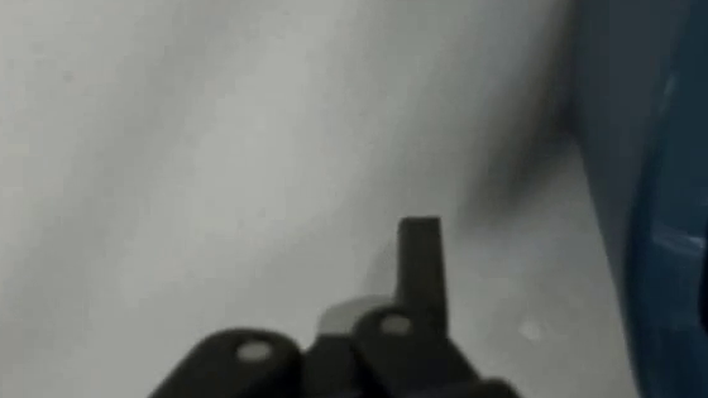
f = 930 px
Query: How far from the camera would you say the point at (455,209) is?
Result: 195 mm
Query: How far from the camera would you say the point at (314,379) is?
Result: 122 mm
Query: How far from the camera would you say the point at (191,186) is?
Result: 171 mm
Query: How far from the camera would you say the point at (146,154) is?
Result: 165 mm
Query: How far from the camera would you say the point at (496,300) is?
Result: 211 mm
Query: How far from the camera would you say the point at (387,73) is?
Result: 174 mm
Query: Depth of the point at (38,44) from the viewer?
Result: 149 mm
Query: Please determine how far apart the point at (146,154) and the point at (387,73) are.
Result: 46 mm
